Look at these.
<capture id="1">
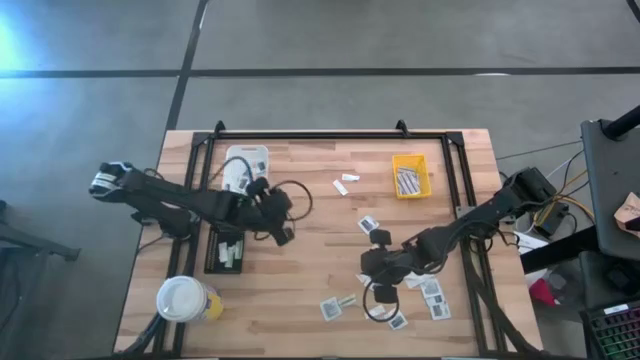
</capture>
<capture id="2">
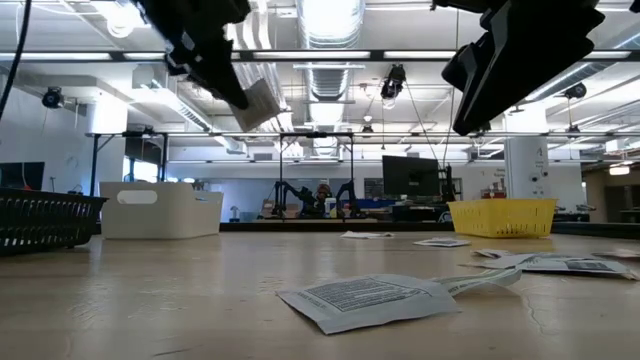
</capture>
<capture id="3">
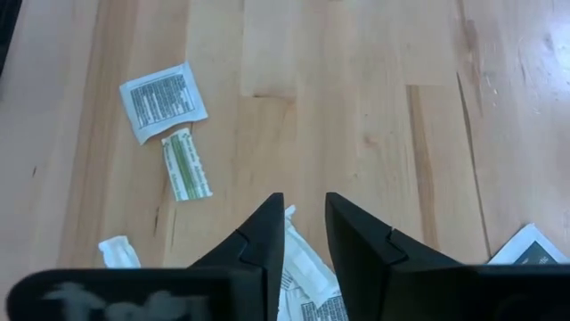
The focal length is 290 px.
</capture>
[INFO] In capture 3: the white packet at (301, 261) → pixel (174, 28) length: 20.8 centimeters
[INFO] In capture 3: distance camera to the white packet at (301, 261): 19.2 centimeters
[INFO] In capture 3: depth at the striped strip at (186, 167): 20.7 centimeters
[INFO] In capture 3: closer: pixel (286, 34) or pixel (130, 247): Pixel (130, 247)
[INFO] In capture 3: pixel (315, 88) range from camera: 22.7 centimeters
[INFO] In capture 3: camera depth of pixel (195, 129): 21.5 centimeters
